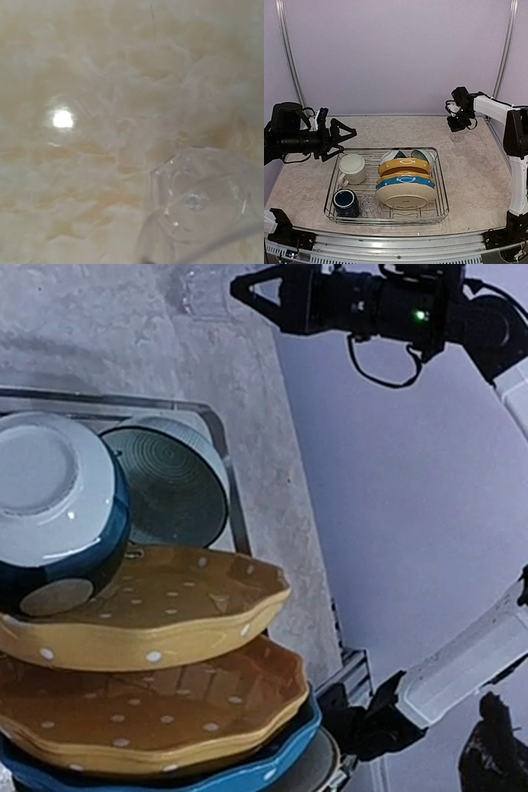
### I'm teleoperating. How do I nudge the gripper in its own frame to get to the blue-rimmed plate seen at (175, 789)?
a) left: 0.02 m, then down: 0.14 m, then forward: 0.08 m
b) left: 0.02 m, then up: 0.14 m, then forward: 0.08 m
a

### Robot self-check: advance 0.29 m in gripper direction; still short of the teal-and-white bowl seen at (32, 514)?
a) Yes
b) No
b

### what sideways move puts the gripper in line with the teal-and-white bowl seen at (32, 514)?
a) right: 0.08 m
b) left: 0.08 m
b

